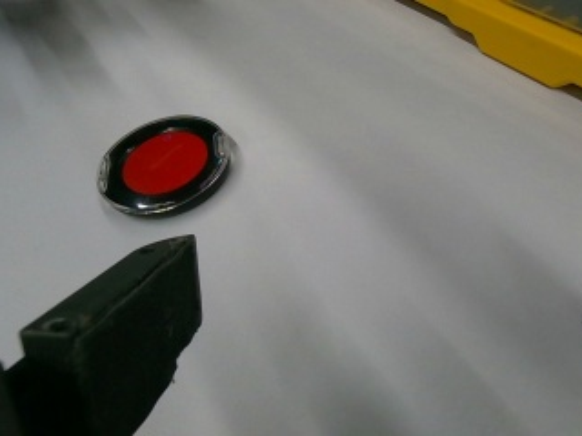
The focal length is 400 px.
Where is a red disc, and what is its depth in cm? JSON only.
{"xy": [166, 160], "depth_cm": 18.5}
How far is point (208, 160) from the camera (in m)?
0.183
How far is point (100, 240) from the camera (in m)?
0.171
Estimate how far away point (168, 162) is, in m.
0.184
